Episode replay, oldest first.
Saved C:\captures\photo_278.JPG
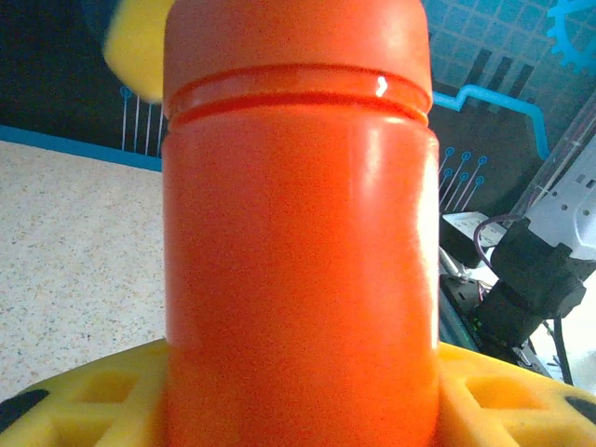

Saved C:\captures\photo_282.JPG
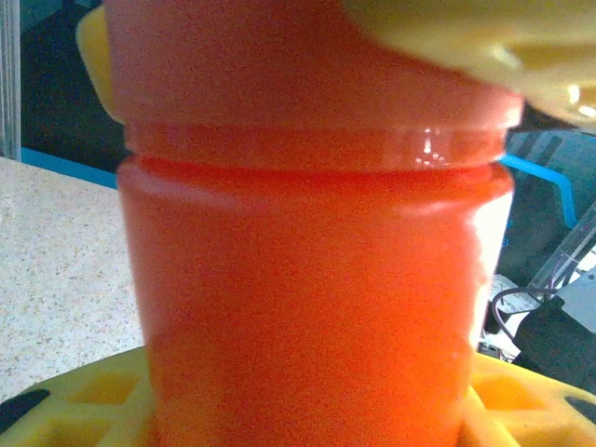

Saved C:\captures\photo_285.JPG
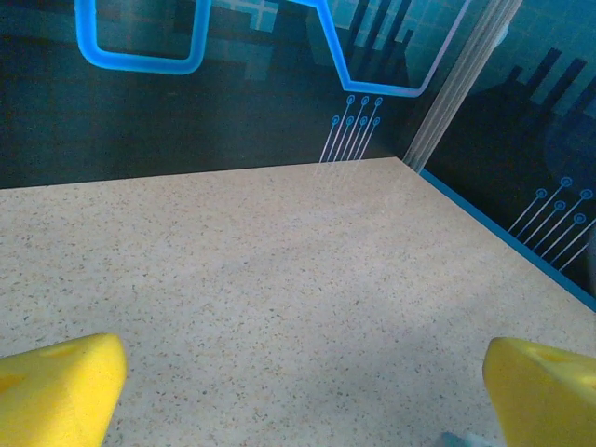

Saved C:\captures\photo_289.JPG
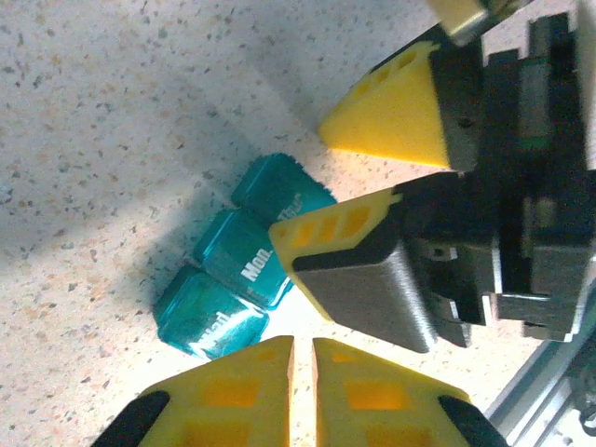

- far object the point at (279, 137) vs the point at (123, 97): The point at (279, 137)
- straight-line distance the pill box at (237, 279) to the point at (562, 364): 35.6 cm
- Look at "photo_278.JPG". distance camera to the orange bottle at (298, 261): 4.8 cm
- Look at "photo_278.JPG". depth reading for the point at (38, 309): 30.8 cm
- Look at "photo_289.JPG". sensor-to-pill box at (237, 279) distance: 14.3 cm
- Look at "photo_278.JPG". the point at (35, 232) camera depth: 38.2 cm
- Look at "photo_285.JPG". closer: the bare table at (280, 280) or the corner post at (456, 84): The bare table
